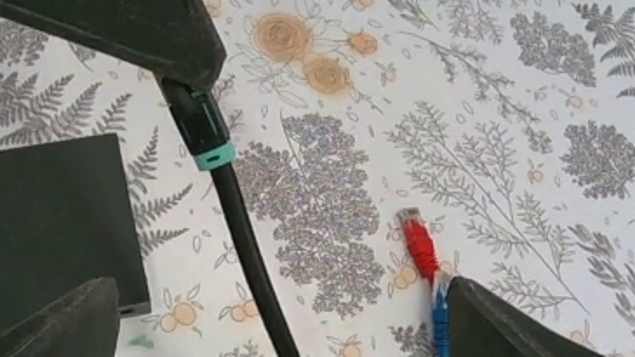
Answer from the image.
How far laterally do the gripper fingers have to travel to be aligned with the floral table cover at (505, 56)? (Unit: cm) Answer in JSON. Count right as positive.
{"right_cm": 15.4}

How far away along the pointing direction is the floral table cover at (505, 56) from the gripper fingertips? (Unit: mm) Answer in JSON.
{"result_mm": 312}

